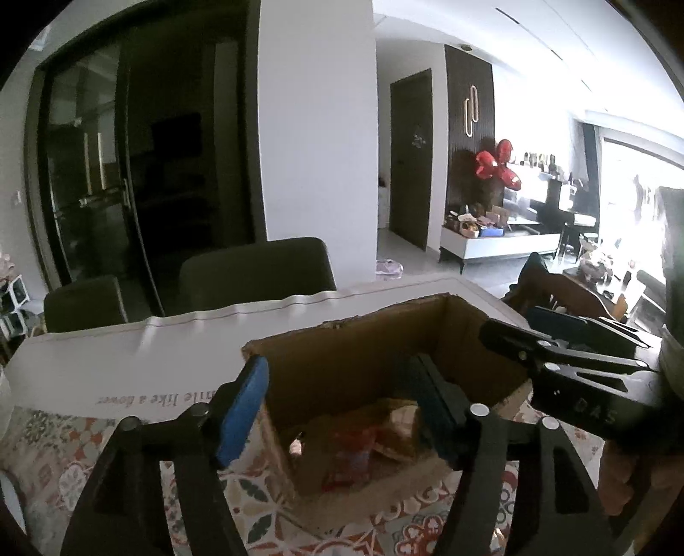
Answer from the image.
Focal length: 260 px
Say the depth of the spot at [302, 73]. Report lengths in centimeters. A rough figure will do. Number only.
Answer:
92
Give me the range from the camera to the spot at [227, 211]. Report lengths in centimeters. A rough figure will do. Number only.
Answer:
131
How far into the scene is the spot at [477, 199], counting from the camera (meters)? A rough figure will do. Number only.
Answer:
2.38
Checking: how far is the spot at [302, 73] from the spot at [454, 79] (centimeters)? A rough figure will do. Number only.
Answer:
180
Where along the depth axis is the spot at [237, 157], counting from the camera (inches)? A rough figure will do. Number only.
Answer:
44
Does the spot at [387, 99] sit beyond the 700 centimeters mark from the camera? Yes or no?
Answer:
no
